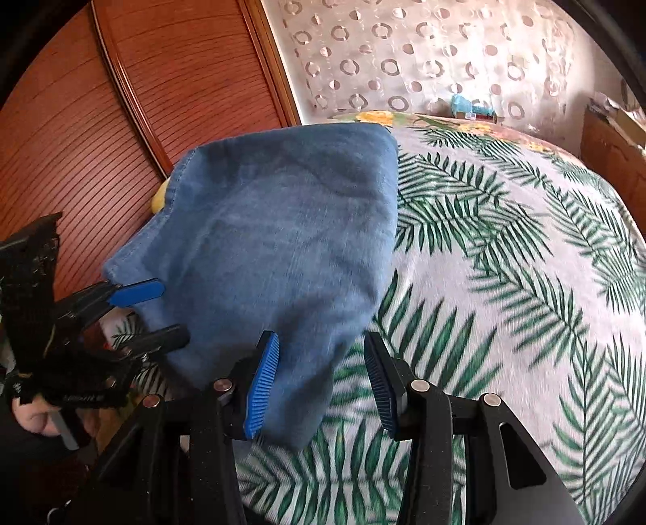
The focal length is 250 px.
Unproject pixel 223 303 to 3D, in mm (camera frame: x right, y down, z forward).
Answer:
(-73, 20, 176)

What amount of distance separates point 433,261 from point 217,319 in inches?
6.76

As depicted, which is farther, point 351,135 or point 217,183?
point 217,183

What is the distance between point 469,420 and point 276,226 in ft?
0.613

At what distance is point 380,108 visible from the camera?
1.593 m

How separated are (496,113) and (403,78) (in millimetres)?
714

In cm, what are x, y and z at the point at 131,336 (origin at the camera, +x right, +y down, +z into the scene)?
(-19.9, 6.3, 20.2)

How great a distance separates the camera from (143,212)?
2.128 ft

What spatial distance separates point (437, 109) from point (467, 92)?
291mm

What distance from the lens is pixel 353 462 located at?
114mm

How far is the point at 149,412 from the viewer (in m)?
0.061

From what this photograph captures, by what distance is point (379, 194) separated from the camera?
0.198 meters

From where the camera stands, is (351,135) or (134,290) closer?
(134,290)

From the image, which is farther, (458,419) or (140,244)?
(140,244)

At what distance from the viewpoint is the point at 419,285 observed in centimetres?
17.7

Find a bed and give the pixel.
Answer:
[505, 242]

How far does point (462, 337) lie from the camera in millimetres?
144

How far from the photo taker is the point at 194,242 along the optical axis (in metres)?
0.219
